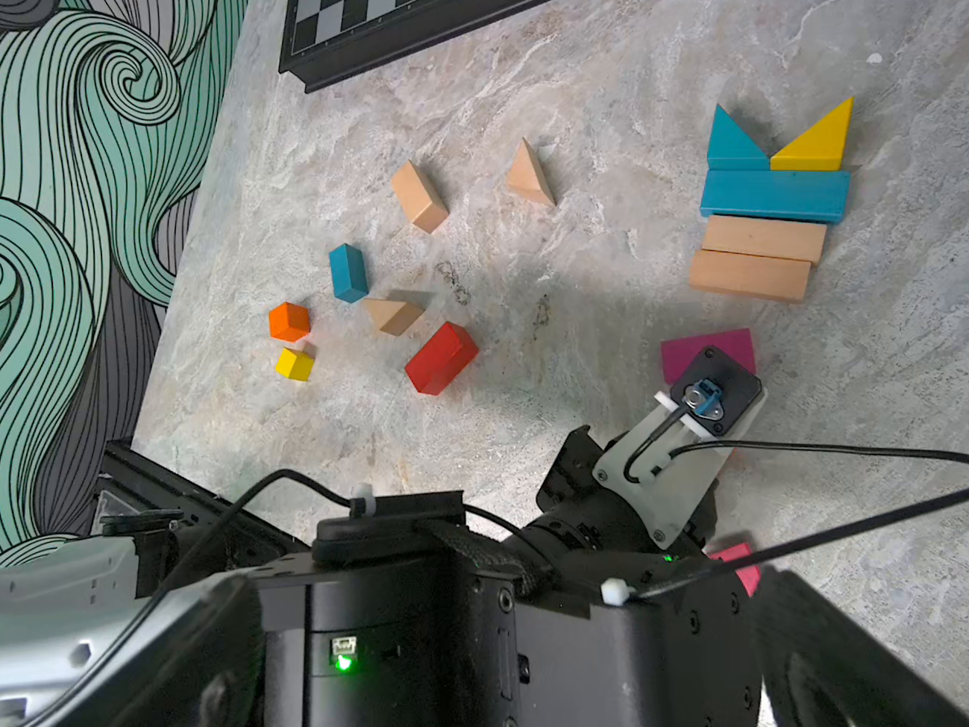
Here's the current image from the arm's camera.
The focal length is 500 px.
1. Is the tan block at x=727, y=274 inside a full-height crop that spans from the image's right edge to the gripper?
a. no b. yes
b. yes
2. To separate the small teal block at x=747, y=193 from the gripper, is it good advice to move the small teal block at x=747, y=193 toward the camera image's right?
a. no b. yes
b. yes
